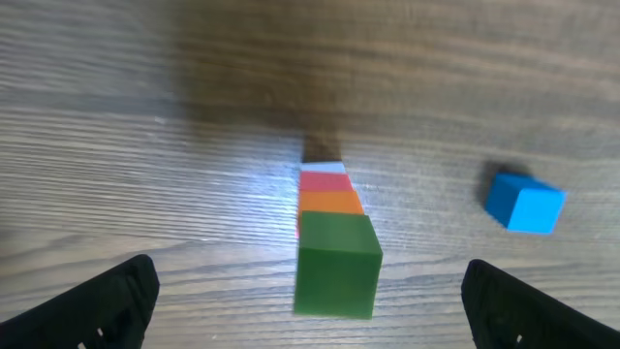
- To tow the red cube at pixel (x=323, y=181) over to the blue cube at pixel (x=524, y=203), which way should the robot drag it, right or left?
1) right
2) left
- 1
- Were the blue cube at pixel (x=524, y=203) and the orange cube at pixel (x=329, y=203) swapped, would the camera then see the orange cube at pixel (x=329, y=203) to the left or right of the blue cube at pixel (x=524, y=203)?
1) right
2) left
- 1
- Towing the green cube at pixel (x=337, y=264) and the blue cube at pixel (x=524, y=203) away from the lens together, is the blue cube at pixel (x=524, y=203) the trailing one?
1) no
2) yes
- 1
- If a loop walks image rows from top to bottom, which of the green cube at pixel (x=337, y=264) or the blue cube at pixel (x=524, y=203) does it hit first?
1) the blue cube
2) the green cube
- 1
